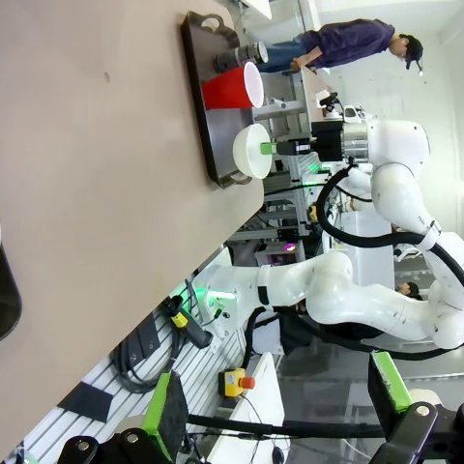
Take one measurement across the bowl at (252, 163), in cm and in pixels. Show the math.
Actual size ~ 11.2 cm
Edge pixels: (252, 125), (252, 177)
Size in the image = 177 - 125 = 52 px
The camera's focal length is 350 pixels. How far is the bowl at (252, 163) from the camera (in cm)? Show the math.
Depth = focal length * actual size / size in the image = 350 * 11.2 / 52 = 75.4 cm
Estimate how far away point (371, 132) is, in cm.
64.9
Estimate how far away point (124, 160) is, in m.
0.471
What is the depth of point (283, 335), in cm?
270.1
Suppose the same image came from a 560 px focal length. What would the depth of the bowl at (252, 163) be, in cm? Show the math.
Depth = focal length * actual size / size in the image = 560 * 11.2 / 52 = 120.6 cm
